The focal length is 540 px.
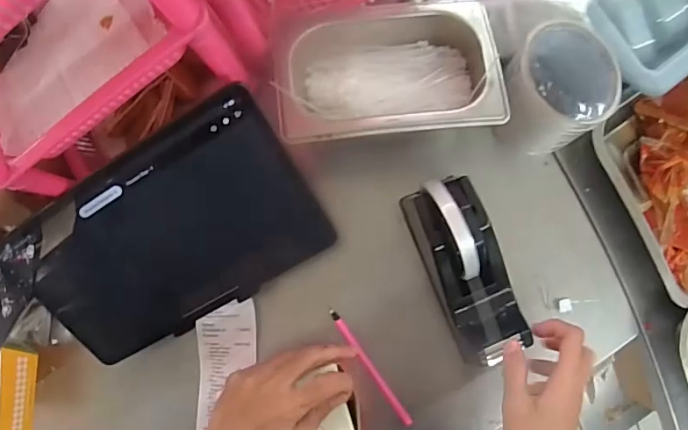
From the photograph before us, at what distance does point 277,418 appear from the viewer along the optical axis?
15.43 inches

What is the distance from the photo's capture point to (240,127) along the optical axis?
397mm

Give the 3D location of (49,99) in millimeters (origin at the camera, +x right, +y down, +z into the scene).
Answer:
(-224, -95, 370)

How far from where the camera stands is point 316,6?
50.6 centimetres

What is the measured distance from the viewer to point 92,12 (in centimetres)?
36.9

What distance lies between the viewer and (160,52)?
32.4 centimetres

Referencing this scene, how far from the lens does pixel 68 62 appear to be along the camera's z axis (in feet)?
1.219

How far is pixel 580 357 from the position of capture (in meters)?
0.380

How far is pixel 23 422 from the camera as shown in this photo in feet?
1.432

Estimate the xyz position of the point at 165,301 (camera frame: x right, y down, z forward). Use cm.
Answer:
(-16.1, 7.8, 46.8)

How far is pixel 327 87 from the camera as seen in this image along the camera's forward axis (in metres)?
0.450
